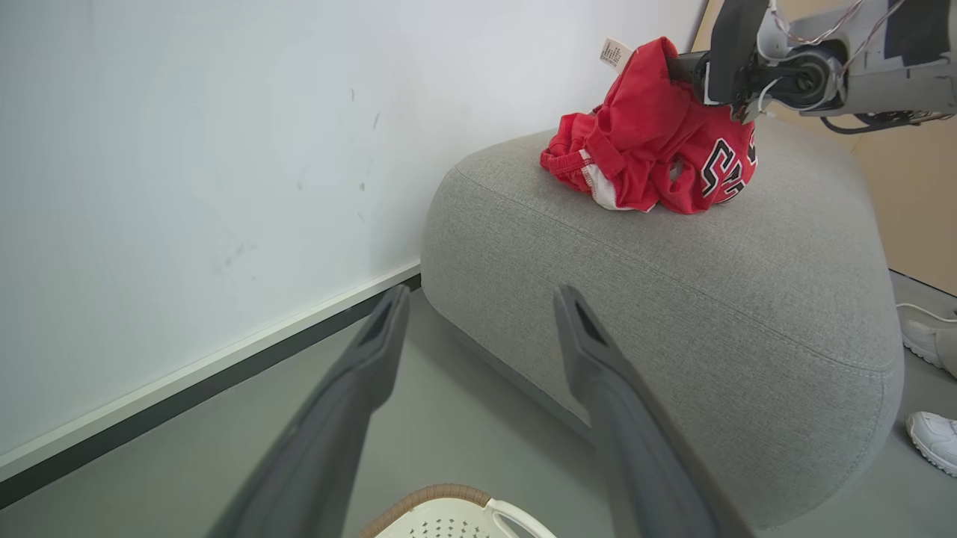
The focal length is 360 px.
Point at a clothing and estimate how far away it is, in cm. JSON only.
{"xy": [643, 142], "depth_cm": 34.0}
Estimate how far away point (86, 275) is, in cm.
33.7
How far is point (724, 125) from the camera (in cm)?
34.1
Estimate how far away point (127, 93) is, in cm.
30.1
